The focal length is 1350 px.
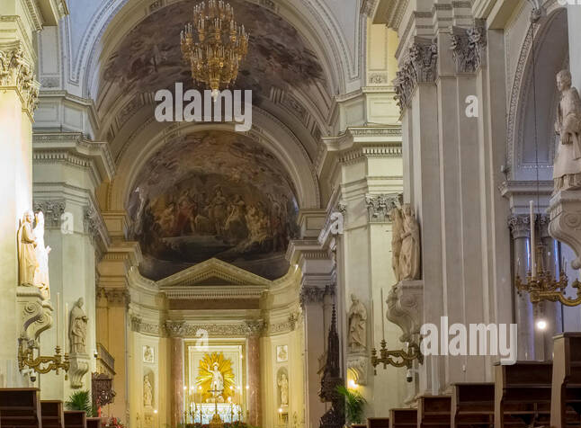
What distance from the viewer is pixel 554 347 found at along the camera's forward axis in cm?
678

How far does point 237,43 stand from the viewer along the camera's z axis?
2457cm

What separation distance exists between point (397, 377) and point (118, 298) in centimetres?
1362

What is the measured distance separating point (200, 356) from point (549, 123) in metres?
30.8

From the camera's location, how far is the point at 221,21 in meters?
24.5

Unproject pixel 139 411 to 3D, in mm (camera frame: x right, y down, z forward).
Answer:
(-4717, 6174, 42251)

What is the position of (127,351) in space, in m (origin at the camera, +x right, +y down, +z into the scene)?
(-4.82, 4.05, 39.73)

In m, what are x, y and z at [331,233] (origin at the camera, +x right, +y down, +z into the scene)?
(0.92, 0.44, 30.79)

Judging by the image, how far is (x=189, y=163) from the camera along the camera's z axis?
43.0 metres

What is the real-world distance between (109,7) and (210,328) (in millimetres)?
17713

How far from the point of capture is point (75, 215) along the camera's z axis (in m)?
28.5

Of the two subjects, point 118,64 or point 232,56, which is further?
point 118,64

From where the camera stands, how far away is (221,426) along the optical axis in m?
42.7

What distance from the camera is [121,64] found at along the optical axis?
3381 centimetres

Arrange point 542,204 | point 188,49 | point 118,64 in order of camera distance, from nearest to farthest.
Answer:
point 542,204
point 188,49
point 118,64

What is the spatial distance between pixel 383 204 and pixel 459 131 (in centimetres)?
929

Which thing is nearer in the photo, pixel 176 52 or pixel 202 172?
pixel 176 52

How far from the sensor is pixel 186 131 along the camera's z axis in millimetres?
40498

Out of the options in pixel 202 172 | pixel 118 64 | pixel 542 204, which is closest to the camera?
pixel 542 204

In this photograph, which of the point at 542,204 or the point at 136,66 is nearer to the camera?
the point at 542,204

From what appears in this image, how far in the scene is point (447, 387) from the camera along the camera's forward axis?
16922 millimetres

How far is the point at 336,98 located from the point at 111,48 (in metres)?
5.59

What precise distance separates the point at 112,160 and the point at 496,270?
886 inches
